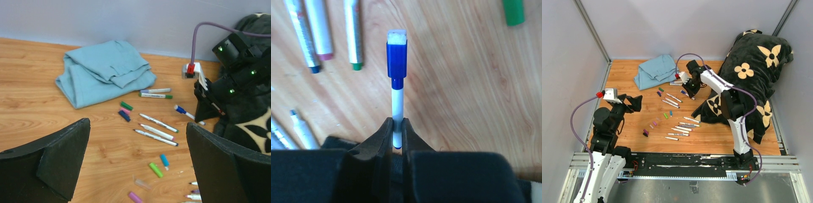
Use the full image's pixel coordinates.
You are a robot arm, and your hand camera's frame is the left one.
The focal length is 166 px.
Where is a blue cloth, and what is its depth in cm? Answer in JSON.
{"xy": [103, 69], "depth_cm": 52.7}
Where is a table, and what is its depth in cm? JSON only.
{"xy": [25, 105], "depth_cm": 42.5}
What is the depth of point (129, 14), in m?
0.594
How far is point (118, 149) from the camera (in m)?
0.421
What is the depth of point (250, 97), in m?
0.497
